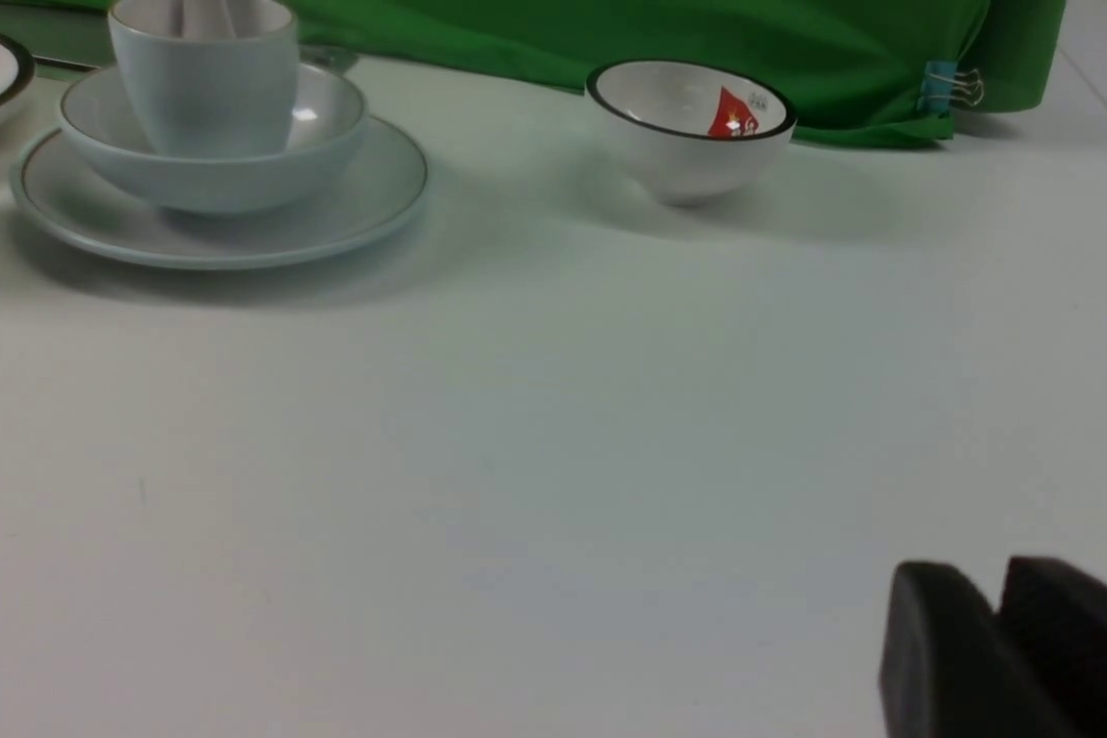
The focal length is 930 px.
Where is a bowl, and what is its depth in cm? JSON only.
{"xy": [692, 155], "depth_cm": 46.1}
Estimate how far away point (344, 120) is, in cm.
44.0
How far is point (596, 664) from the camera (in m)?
0.275
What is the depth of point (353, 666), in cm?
26.4
